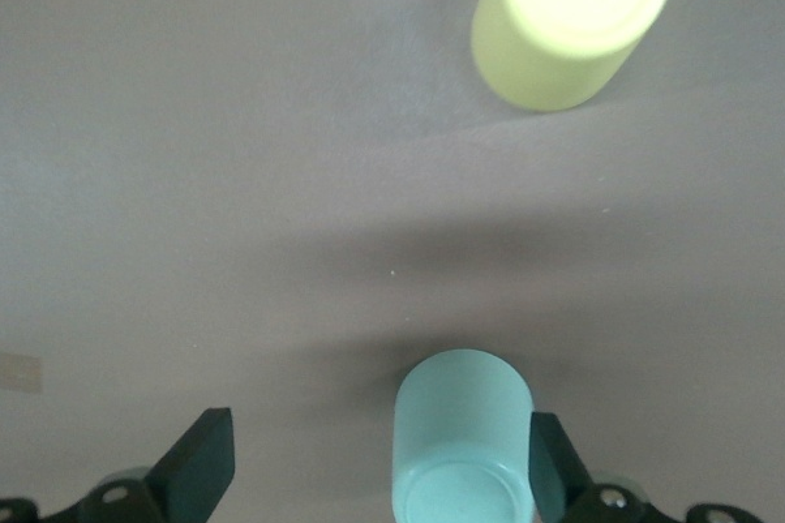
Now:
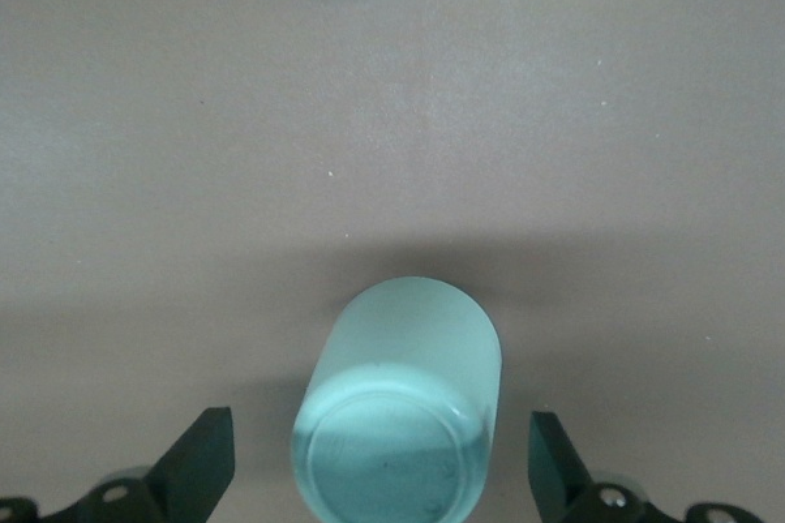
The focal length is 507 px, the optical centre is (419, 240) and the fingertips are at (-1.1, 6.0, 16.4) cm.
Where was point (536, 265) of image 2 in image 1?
[558, 334]
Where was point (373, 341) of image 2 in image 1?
[438, 419]
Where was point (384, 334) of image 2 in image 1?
[445, 412]
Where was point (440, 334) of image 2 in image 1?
[488, 407]
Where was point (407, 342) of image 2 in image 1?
[463, 418]
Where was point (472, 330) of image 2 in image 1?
[510, 396]
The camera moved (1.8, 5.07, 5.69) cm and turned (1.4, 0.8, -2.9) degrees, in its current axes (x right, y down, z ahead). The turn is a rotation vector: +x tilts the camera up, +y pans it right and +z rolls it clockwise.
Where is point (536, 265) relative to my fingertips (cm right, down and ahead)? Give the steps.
Match in image 1: (558, 334)
Lens distortion: small
Corrected for the turn = (558, 334) rotated by (-1.4, -0.8, 2.9) degrees = (546, 353)
Parallax in y = 353 - 265 = 88 px
Pixels from centre = 353 - 240 = 113 px
Depth = (focal length * move down - pixels from centre * move ahead) / parallax = (507 * 5.07 - 113 * 5.69) / 88 = (2570.49 - 642.97) / 88 = 1927.52 / 88 = 21.9 cm
Right of the camera = (x - centre x) * depth / focal length = (536 - 419) * 21.9 / 507 = 5.1 cm
Down from the camera = (y - centre y) * depth / focal length = (265 - 240) * 21.9 / 507 = 1.1 cm
Offset = (right, down, depth) - fingertips = (5.1, 1.1, 21.9) - (-1.1, 6.0, 16.4) = (6.2, -4.9, 5.5) cm
Would closing now pinch that exact spot? no
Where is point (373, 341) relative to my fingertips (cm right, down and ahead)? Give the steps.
Match in image 1: (438, 419)
Lens distortion: small
Corrected for the turn = (438, 419) rotated by (-1.4, -0.8, 2.9) degrees = (422, 434)
Parallax in y = 434 - 341 = 93 px
Pixels from centre = 434 - 240 = 194 px
Depth = (focal length * move down - pixels from centre * move ahead) / parallax = (507 * 5.07 - 194 * 5.69) / 93 = (2570.49 - 1103.86) / 93 = 1466.63 / 93 = 15.8 cm
Right of the camera = (x - centre x) * depth / focal length = (373 - 419) * 15.8 / 507 = -1.4 cm
Down from the camera = (y - centre y) * depth / focal length = (341 - 240) * 15.8 / 507 = 3.1 cm
Offset = (right, down, depth) - fingertips = (-1.4, 3.1, 15.8) - (-1.1, 6.0, 16.4) = (-0.3, -2.9, -0.6) cm
Would closing now pinch that exact spot? no
